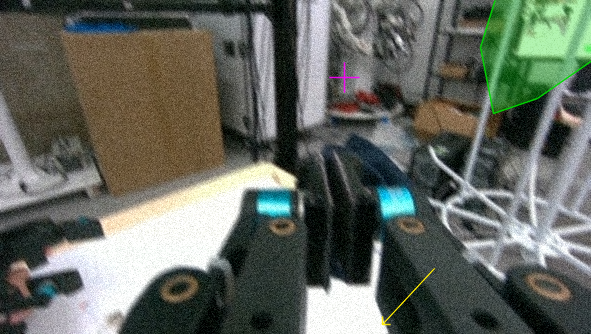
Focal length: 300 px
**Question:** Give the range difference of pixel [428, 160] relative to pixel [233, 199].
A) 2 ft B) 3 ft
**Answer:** B

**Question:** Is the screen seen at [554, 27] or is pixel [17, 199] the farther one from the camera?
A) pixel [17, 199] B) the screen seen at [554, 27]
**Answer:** A

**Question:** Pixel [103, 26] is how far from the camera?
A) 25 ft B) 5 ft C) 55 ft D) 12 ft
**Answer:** B

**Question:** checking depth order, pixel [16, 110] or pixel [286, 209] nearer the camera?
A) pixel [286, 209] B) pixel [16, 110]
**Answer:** A

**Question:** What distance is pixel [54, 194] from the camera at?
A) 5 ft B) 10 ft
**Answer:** A

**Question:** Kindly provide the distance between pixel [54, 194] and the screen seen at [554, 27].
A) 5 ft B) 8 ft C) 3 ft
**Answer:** B

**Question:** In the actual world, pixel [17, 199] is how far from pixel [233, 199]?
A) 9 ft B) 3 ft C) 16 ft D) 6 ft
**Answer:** D

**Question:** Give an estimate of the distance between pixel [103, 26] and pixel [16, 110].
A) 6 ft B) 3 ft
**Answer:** B

